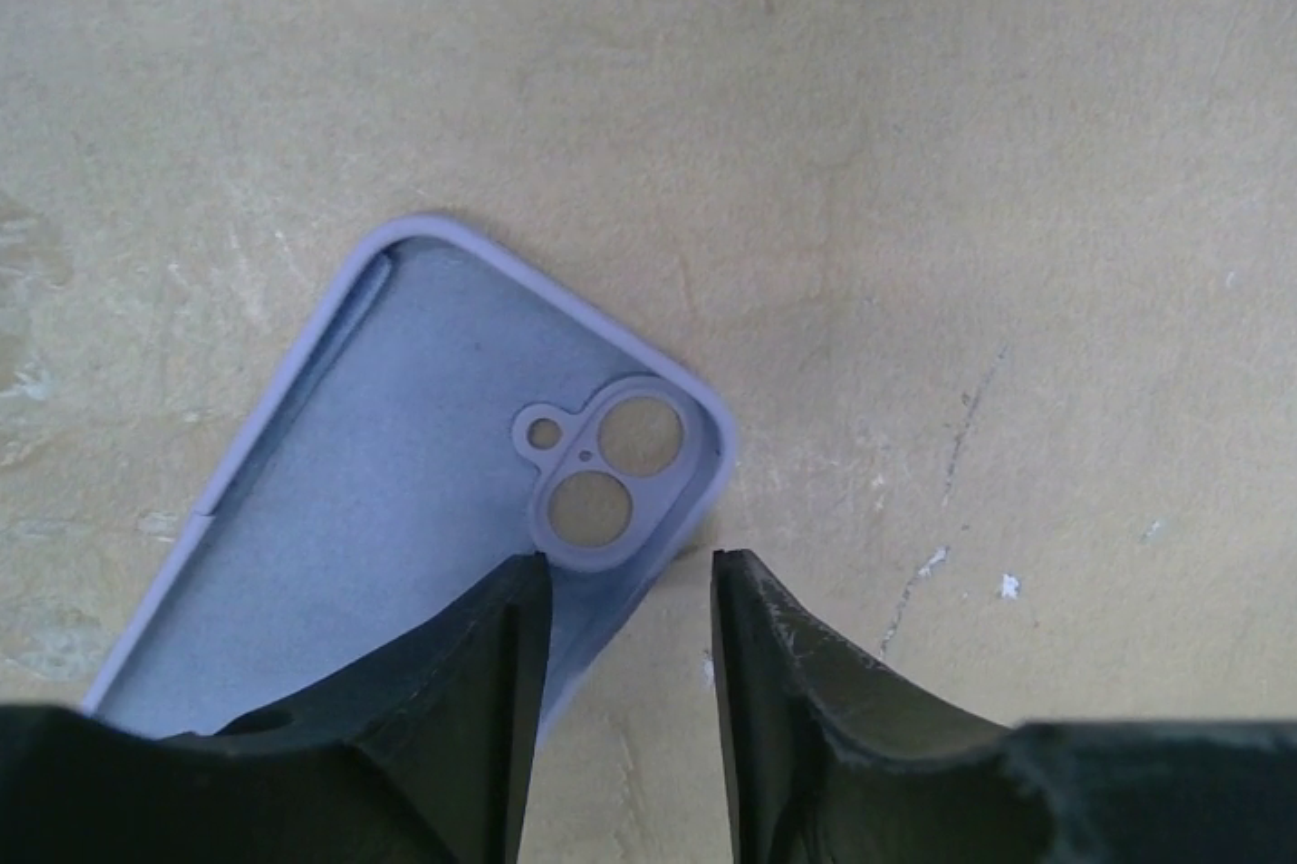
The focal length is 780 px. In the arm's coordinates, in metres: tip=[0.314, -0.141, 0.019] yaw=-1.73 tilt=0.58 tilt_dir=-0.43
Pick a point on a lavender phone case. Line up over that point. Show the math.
Lavender phone case: pixel (377, 493)
Spot straight below the gripper: (629, 554)
Error right in the image ≈ -0.046 m
Error up in the image ≈ 0.015 m
Image right, in the arm's axes = (cos(yaw), sin(yaw)) = (cos(-1.73), sin(-1.73)) = (-0.159, -0.987)
Image up, in the arm's axes = (-sin(yaw), cos(yaw)) = (0.987, -0.159)
Move = error right × image right + error up × image up = -0.046 × (-0.159, -0.987) + 0.015 × (0.987, -0.159) = (0.022, 0.043) m
New position = tip + move = (0.314, -0.141) + (0.022, 0.043) = (0.336, -0.098) m
Length of the move = √(0.022² + 0.043²) = 0.048 m
Lined up already (within 0.02 m)? 0.048 ≥ 0.02, so no
